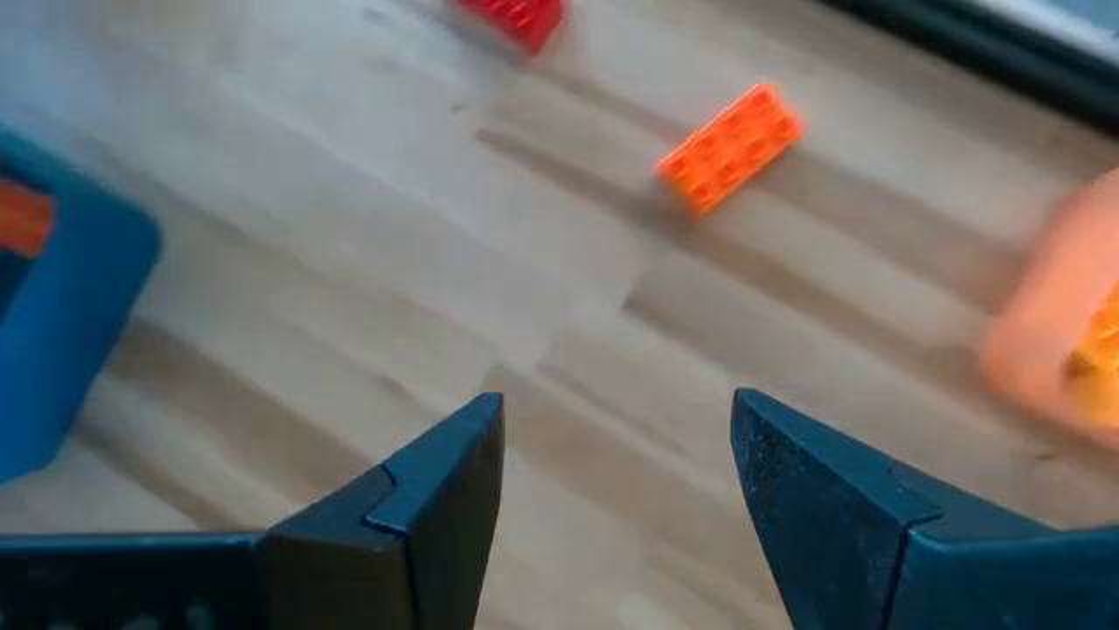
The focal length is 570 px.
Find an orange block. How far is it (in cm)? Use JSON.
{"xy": [743, 139], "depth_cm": 27.0}
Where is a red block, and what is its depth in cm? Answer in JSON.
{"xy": [521, 25], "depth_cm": 28.7}
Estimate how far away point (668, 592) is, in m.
0.293
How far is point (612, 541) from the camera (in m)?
0.297
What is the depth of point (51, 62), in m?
0.339
